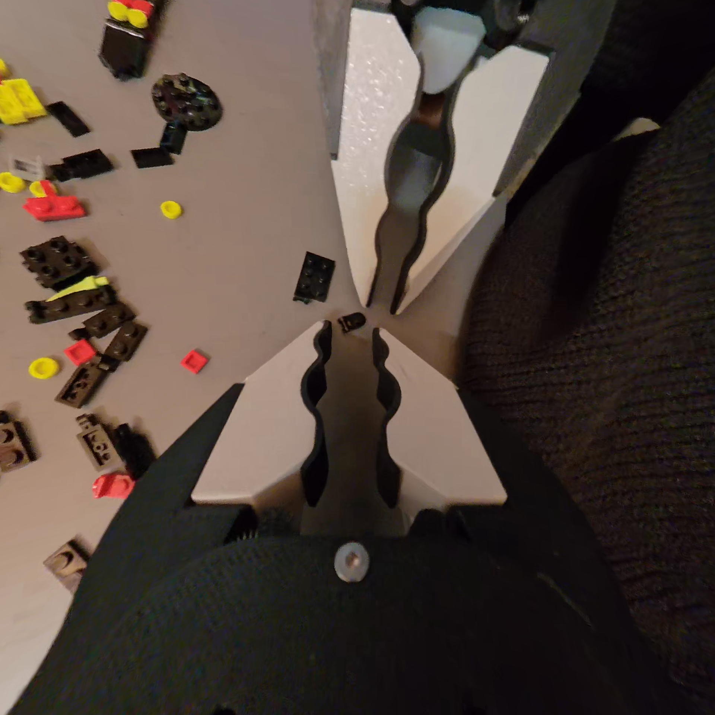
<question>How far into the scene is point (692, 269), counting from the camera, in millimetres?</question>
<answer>Roughly 115 mm.</answer>
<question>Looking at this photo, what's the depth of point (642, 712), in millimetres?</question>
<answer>Roughly 37 mm from the viewpoint.</answer>
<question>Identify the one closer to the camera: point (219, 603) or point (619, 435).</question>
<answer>Point (219, 603) is nearer the lens.</answer>
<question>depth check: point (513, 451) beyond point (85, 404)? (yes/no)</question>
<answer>no</answer>
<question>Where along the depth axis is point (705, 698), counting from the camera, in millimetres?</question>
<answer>Its depth is about 108 mm.</answer>
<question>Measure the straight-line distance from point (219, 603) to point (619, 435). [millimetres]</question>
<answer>That's roughly 144 mm.</answer>
